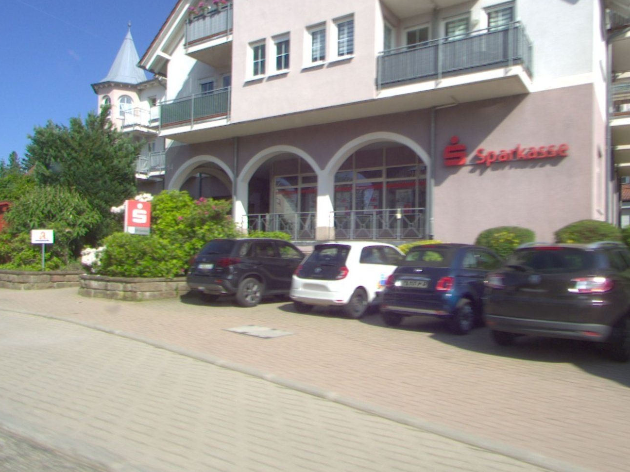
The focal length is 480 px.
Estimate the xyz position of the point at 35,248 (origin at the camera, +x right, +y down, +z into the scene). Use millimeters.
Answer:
(-9338, 409, 16784)

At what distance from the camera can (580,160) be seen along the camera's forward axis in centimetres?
1163

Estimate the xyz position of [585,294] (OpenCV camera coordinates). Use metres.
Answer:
(3.14, 0.66, 5.31)

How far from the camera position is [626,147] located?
18232 millimetres

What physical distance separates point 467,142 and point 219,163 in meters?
10.0

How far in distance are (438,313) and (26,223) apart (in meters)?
15.9

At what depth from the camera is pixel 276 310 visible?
35.2 feet

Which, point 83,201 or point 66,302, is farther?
point 83,201

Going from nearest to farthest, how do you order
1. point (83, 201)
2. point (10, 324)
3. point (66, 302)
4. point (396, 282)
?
point (396, 282), point (10, 324), point (66, 302), point (83, 201)

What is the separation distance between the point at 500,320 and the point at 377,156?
12.3 m

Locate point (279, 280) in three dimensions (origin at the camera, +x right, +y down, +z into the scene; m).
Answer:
(-0.85, 1.06, 11.84)

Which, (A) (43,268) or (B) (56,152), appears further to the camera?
(B) (56,152)

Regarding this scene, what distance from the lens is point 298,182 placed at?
64.1ft

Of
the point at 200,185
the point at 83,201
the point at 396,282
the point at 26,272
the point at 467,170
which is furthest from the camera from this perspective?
the point at 200,185

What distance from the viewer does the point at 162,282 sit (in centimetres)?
1272

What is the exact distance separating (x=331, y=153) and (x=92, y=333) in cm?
979

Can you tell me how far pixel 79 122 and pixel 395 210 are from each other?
13.7 meters

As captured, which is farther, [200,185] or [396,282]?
[200,185]

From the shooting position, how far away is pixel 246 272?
11.1m

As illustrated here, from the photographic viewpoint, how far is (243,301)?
36.4 feet

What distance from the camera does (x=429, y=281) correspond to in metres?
7.74

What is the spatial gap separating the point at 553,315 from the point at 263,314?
6162mm

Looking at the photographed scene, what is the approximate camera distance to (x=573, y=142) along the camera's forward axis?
1176 cm
